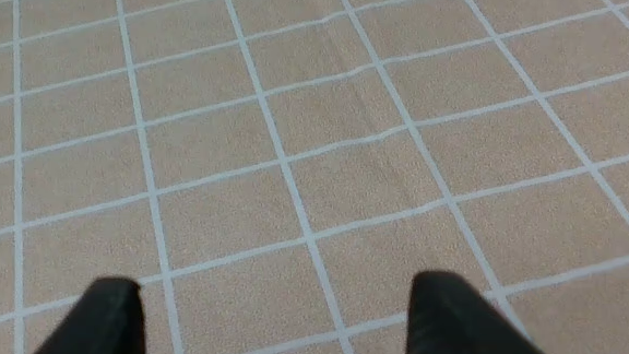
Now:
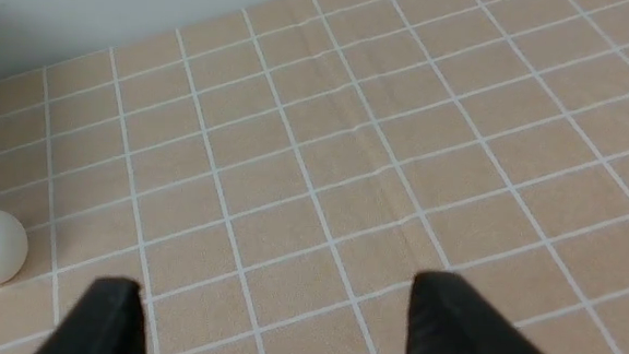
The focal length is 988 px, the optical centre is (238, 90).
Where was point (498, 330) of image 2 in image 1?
on the gripper
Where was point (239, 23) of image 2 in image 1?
out of view
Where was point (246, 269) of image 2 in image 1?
[147, 123]
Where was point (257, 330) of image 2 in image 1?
[152, 193]
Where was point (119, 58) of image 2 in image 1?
out of view
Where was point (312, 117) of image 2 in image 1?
out of view
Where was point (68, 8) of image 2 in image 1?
out of view
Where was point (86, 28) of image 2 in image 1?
out of view
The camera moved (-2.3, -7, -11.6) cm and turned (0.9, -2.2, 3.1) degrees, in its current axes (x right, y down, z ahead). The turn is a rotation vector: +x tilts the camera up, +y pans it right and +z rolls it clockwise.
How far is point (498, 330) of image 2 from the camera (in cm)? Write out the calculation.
Same point in image 1: it moves with the camera, so can't triangulate
Depth ≈ 9.9 cm
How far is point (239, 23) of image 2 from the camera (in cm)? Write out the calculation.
Same point in image 1: out of view, so can't triangulate
Depth ≈ 68.1 cm
